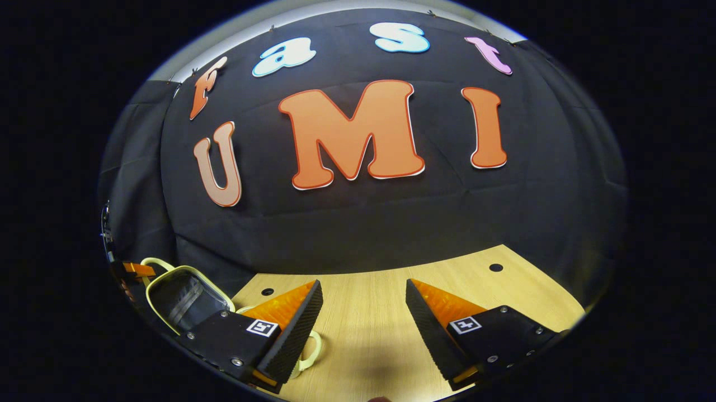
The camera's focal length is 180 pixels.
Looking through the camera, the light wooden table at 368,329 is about 14.0 inches away.
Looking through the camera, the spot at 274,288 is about 22.1 inches away.
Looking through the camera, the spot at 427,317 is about 3.4 inches away.
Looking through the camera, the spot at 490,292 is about 14.2 inches away.
